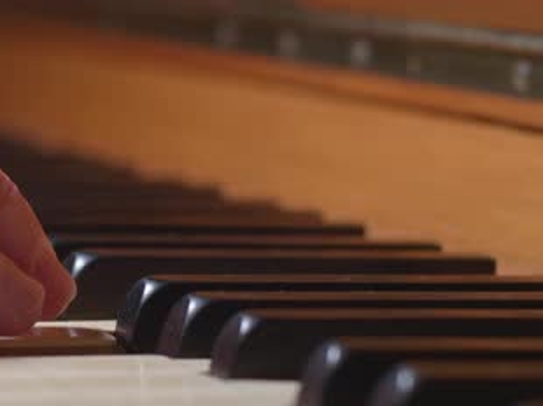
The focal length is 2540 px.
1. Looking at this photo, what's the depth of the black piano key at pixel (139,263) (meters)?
That's 0.55 meters.
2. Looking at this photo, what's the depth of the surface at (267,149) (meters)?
That's 0.72 meters.
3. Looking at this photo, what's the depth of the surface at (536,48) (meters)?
That's 0.61 meters.
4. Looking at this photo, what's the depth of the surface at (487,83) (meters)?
That's 0.63 meters.
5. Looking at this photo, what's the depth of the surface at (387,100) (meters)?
That's 0.67 meters.
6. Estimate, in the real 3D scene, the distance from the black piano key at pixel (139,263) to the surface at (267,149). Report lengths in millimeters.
They're about 173 millimeters apart.
